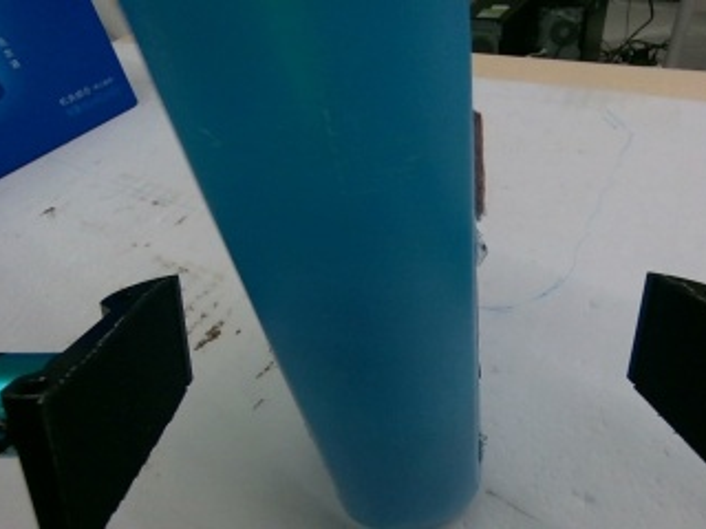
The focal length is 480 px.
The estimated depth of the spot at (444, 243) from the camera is 69 mm.
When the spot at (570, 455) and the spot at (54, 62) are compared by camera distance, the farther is the spot at (54, 62).
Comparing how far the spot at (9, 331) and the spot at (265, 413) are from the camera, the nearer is the spot at (265, 413).
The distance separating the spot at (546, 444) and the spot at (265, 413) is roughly 93 mm.
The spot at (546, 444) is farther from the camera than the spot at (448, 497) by 35 mm.
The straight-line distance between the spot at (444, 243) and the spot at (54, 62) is 391 mm.
